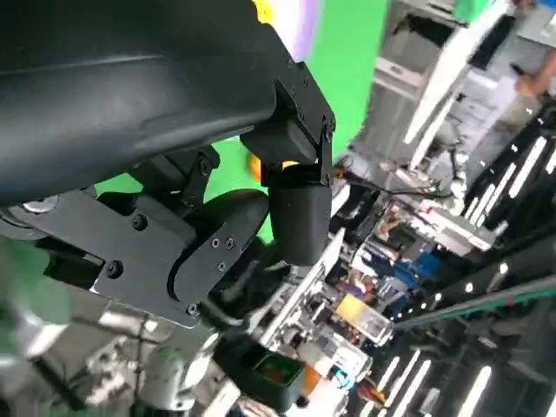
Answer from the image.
How far from the camera would you say point (x=340, y=81) is?
=> 0.61 metres.
How far is point (x=412, y=301) from me, looking through this camera?
=> 4.63 metres.
Point (x=505, y=368) from point (x=335, y=347), distance?
=> 2.34 metres.
